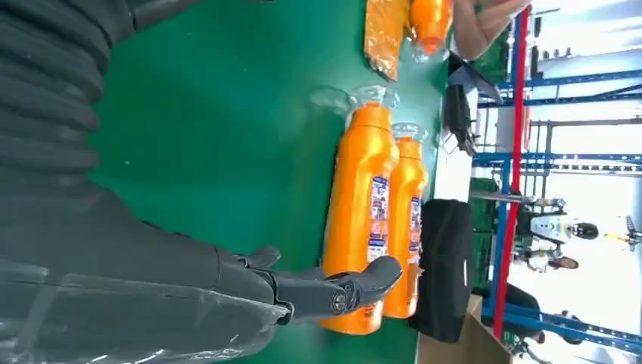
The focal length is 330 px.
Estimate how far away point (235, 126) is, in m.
0.27
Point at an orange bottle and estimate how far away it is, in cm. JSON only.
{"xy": [409, 178], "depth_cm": 46.7}
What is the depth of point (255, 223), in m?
0.30
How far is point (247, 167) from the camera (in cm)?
28.5
